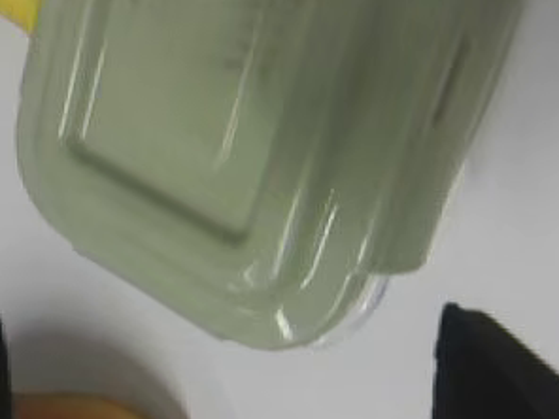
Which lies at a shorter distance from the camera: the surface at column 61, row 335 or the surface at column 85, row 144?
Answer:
the surface at column 85, row 144
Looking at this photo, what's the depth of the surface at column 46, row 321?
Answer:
309 millimetres
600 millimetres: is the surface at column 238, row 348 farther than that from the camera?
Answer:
no
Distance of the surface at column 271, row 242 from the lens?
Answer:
189 millimetres
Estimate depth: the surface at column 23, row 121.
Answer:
221 millimetres
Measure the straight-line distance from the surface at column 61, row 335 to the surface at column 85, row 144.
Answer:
115 millimetres
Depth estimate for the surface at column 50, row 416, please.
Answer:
269 millimetres
